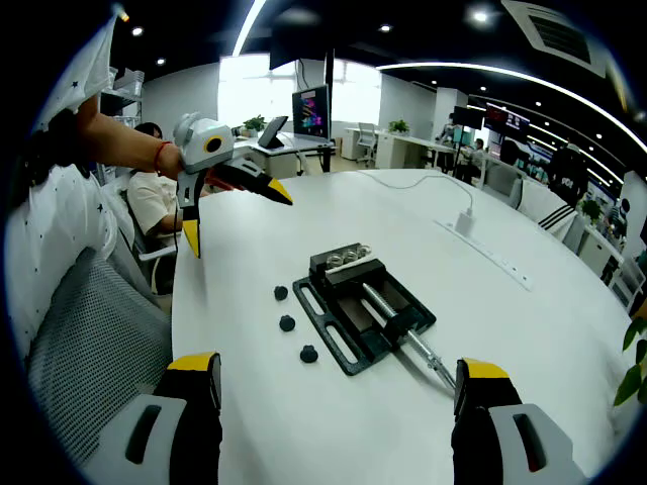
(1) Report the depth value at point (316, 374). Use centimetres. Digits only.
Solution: 19.3
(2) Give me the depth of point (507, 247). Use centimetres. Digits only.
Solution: 42.5
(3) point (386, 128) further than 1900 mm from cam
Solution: Yes.
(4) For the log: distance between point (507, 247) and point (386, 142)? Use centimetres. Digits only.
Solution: 343.7
